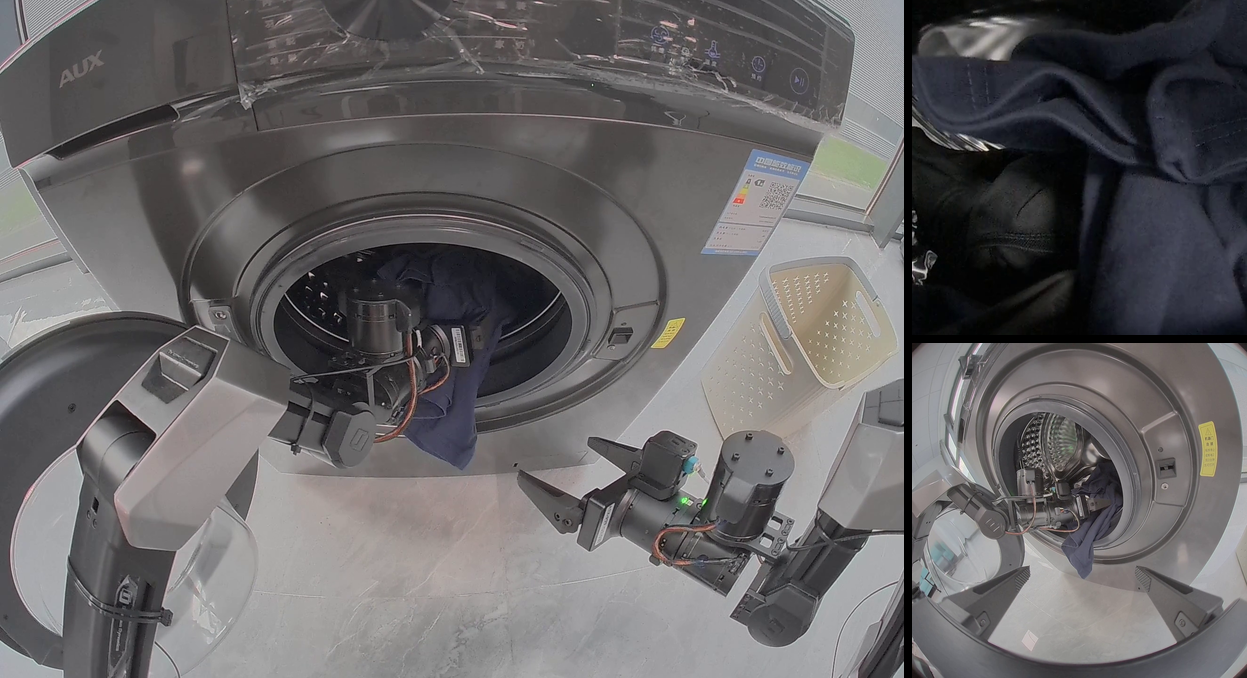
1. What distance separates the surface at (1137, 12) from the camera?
I'd say 16.7 cm.
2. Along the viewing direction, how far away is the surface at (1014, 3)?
Approximately 18.3 cm.
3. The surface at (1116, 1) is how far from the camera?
Close to 16.4 cm.
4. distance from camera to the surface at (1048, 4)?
Looks like 17.8 cm.
